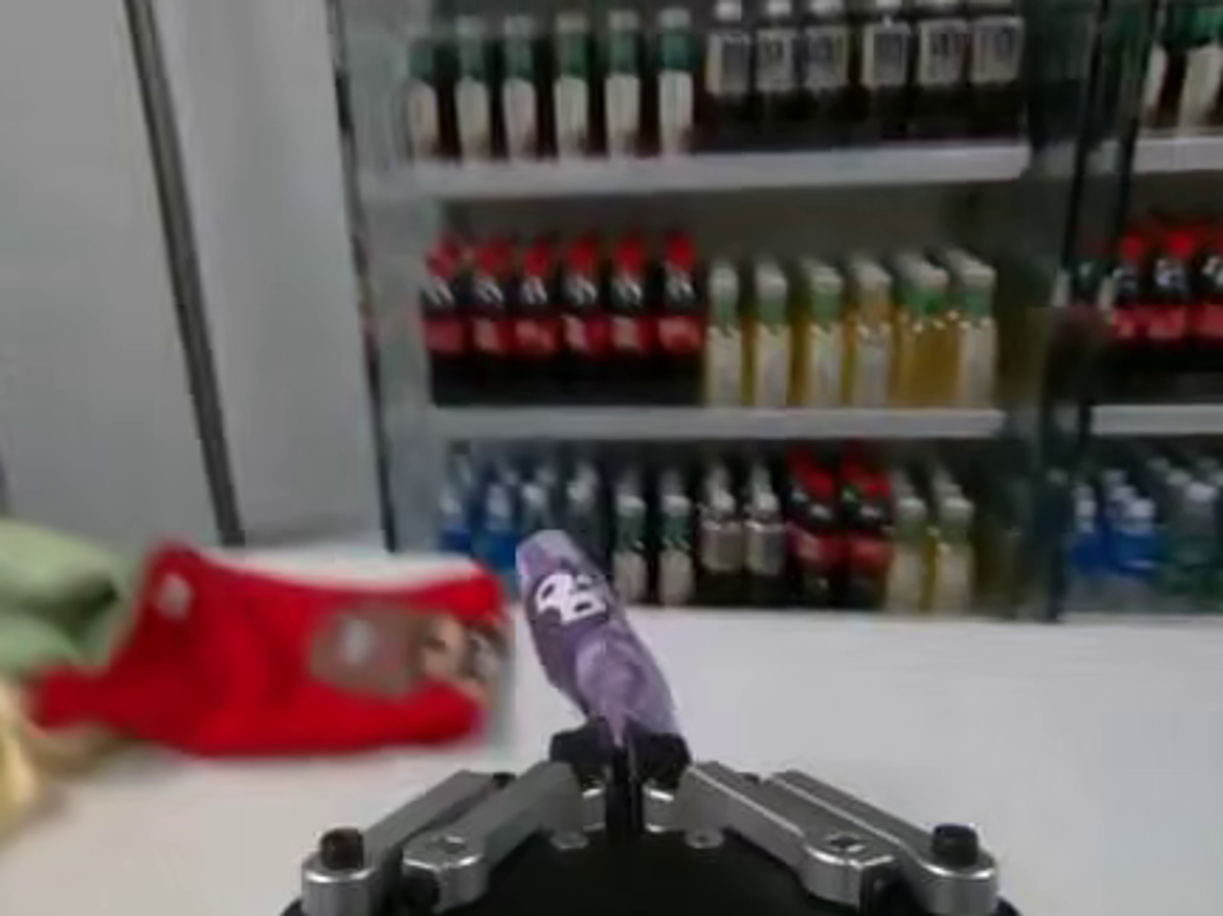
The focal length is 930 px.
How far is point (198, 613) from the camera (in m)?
0.597
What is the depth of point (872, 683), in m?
0.585
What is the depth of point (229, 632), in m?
0.588
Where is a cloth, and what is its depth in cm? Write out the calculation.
Location: (269, 663)
Edges: (123, 646), (497, 674)
Size in pixels = sqrt((497 - 123)^2 + (674 - 646)^2) = 375 px
Actual size: about 22.5 cm
Distance from the camera = focal length * actual size / size in pixels = 930 * 22.5 / 375 = 55.8 cm
